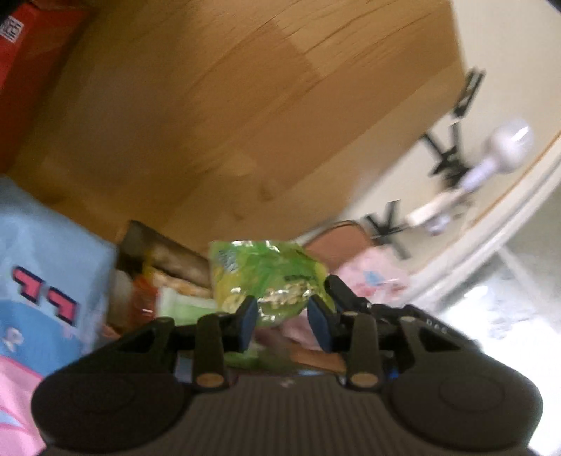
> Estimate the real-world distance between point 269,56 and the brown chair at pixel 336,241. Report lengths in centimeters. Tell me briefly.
They're about 30.7 cm apart.
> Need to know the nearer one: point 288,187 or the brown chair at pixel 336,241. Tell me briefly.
point 288,187
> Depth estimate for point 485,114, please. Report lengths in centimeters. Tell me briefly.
34.3 cm, roughly.
